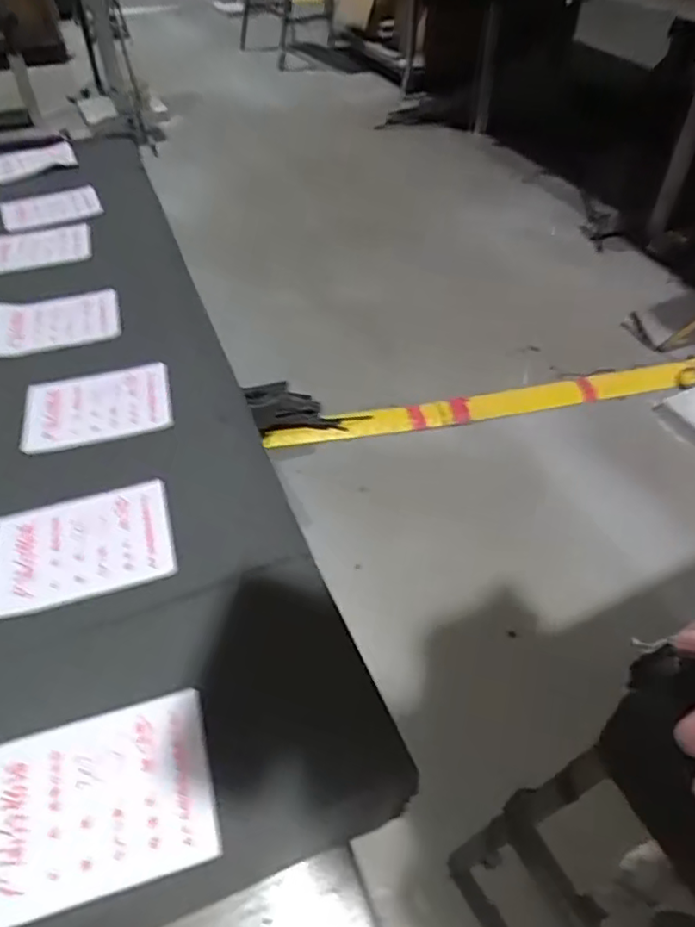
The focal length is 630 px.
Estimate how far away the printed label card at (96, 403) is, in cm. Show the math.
Opposite edges: (22, 423), (170, 397)
Physical span: about 11.5 cm
Span in pixels = sqrt((170 - 22)^2 + (423 - 397)^2) = 150 px
Depth = focal length * physical span / span in pixels = 630 * 11.5 / 150 = 48.3 cm
